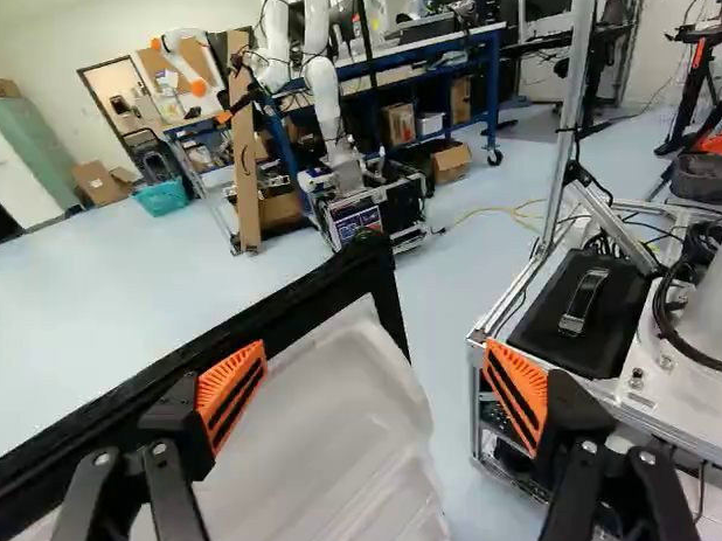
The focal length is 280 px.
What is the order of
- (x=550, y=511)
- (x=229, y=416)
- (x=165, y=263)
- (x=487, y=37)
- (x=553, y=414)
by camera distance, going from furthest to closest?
(x=165, y=263)
(x=487, y=37)
(x=229, y=416)
(x=553, y=414)
(x=550, y=511)

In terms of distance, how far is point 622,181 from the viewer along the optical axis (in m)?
1.86

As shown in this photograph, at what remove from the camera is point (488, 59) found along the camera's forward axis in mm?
2133

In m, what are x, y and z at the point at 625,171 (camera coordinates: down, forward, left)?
(-0.728, 1.963, -1.936)

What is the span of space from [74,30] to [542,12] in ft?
21.20

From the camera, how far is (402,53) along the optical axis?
191.9 centimetres

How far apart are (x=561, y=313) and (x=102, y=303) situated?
9.002 ft

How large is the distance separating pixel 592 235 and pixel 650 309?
11.12 inches

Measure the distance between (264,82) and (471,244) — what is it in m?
1.29

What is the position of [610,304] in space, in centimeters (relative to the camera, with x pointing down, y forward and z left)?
(5.7, 44.3, -41.9)

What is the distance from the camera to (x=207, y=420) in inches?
4.69

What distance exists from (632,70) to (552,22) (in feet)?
3.43

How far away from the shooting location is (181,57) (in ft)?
11.67

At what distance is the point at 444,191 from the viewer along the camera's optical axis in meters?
2.30

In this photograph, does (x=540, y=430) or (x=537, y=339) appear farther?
(x=537, y=339)

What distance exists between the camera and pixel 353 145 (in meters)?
1.67

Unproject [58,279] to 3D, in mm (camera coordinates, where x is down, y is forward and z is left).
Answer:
(90, 2690, 2865)

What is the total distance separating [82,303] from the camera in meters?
2.14

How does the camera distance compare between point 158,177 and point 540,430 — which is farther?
point 158,177

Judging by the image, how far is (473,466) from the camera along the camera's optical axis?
709mm

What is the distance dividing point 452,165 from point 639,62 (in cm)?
265.4

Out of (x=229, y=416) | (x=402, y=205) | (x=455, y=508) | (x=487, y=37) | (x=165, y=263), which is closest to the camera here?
(x=229, y=416)

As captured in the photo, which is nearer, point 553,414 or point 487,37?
point 553,414
